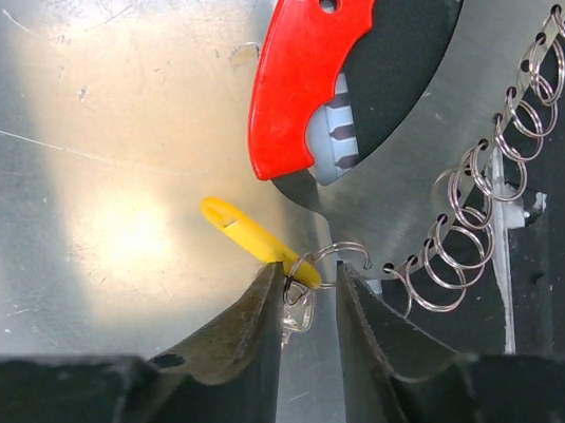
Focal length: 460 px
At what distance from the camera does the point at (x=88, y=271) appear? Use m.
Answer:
about 0.161 meters
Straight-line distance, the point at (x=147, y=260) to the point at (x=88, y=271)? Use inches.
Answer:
about 0.8 inches
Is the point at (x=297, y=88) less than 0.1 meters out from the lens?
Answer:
nope
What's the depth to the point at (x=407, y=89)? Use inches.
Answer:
about 6.1 inches
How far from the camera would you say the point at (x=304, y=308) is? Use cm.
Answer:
about 17.2 centimeters
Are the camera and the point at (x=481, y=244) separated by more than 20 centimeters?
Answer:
nope
